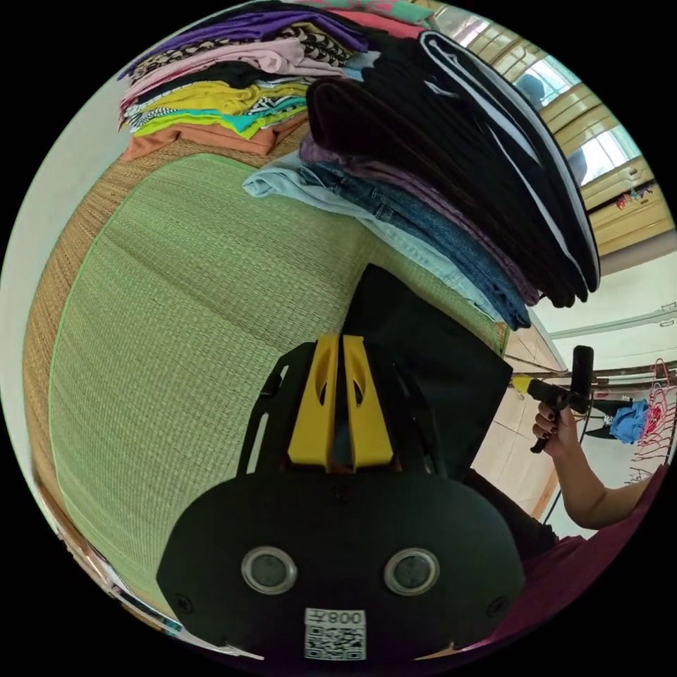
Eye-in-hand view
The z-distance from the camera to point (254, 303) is 0.28 meters.
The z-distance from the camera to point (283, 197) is 0.29 meters.
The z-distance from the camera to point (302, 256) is 0.30 meters.
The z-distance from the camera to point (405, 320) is 0.32 meters.
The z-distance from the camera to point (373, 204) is 0.25 meters.
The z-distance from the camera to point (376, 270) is 0.31 meters.
